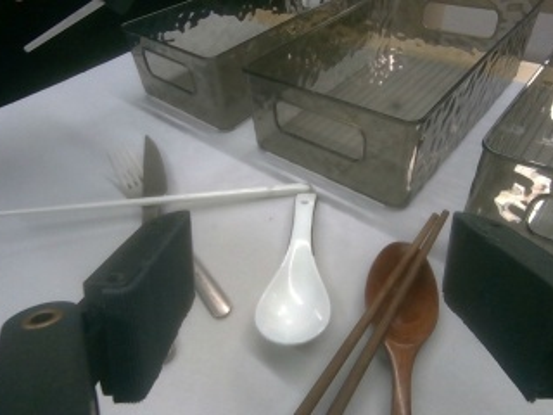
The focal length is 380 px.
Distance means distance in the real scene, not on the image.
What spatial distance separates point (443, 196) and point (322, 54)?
0.187 meters

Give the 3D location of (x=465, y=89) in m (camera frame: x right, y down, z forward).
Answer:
(0.137, -0.086, 0.268)

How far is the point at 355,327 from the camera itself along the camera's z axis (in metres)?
0.197

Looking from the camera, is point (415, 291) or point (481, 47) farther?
point (481, 47)

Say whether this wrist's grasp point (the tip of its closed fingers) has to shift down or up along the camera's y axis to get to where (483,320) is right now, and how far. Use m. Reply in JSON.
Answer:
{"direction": "down", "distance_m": 0.019}

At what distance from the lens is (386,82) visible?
40.9 cm

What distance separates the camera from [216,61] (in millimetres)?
326

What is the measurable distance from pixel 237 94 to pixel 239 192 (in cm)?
11.1

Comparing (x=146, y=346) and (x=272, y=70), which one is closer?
(x=146, y=346)

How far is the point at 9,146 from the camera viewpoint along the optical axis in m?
0.400

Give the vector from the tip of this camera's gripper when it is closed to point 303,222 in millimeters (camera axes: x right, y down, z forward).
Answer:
(8, 4, 151)

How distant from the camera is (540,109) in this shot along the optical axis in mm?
337

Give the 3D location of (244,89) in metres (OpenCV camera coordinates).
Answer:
(-0.030, -0.114, 0.364)

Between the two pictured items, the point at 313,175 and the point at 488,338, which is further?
the point at 313,175

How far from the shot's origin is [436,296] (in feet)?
0.698

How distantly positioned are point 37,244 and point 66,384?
29.3 centimetres

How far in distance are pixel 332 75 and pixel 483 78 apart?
15.4cm

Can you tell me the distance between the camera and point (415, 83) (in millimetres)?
401

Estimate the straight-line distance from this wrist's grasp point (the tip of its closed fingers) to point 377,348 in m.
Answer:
0.112

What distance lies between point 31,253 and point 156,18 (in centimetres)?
28.8

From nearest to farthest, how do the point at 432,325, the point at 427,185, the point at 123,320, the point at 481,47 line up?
1. the point at 123,320
2. the point at 432,325
3. the point at 427,185
4. the point at 481,47

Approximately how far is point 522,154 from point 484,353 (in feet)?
0.619

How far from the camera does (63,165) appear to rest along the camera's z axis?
366mm

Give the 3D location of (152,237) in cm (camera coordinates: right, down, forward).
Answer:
(-2.7, 0.7, 8.2)

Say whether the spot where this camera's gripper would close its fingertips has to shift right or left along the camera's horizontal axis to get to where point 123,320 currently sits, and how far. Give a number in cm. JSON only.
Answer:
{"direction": "left", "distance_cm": 3.7}

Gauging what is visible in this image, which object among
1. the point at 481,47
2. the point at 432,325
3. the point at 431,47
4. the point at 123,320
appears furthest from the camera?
the point at 431,47

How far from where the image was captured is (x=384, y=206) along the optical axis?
28.1cm
